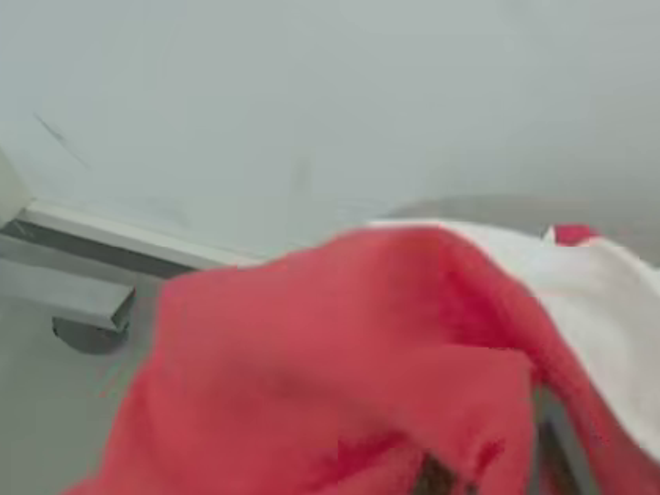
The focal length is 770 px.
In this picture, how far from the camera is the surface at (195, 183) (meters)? The camera is 0.71 meters from the surface at (195, 183).
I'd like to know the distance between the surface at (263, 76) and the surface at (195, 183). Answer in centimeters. That's roughly 16 centimeters.
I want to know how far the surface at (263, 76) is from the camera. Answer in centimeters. The camera is 58 centimeters from the surface at (263, 76).
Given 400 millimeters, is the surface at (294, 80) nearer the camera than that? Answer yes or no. no
